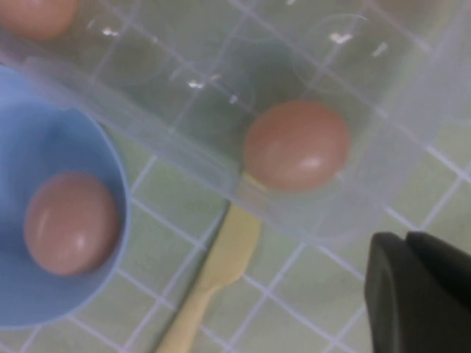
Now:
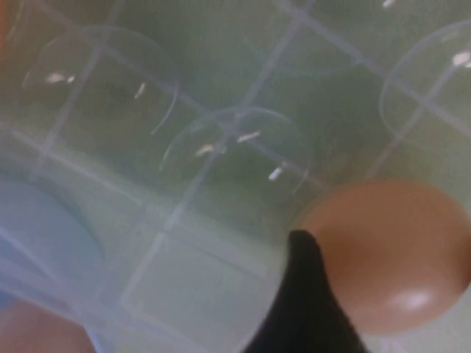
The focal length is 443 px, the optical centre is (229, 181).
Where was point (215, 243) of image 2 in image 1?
[191, 154]
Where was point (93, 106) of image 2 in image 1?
[120, 57]
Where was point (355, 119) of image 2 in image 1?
[279, 73]
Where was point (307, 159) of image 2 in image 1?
[250, 98]
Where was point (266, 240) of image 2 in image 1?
[223, 152]
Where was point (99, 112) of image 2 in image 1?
[123, 61]
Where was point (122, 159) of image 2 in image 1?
[135, 92]
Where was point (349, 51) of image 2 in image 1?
[275, 32]
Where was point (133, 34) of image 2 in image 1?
[148, 15]
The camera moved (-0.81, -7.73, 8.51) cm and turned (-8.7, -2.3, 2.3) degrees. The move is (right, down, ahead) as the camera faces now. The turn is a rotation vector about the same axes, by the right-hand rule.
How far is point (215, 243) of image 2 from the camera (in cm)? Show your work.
In image 1: (191, 154)
Lens distortion: small
Without the rotation = (191, 154) rotated by (8.7, 2.3, -2.3) degrees = (206, 87)
Parallax in y = 87 - 243 = -156 px
Pixels from centre = 87 - 181 = -94 px
Depth = (focal length * move down - pixels from centre * move ahead) / parallax = (443 * (-7.73) - (-94) * 8.51) / (-156) = (-3424.39 - (-799.94)) / (-156) = -2624.45 / (-156) = 16.8 cm
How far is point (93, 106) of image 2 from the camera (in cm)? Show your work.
In image 1: (120, 57)
Lens distortion: small
Without the rotation = (120, 57) rotated by (8.7, 2.3, -2.3) degrees = (127, -13)
Parallax in y = -13 - 106 = -119 px
Pixels from centre = -13 - 181 = -194 px
Depth = (focal length * move down - pixels from centre * move ahead) / parallax = (443 * (-7.73) - (-194) * 8.51) / (-119) = (-3424.39 - (-1650.94)) / (-119) = -1773.45 / (-119) = 14.9 cm
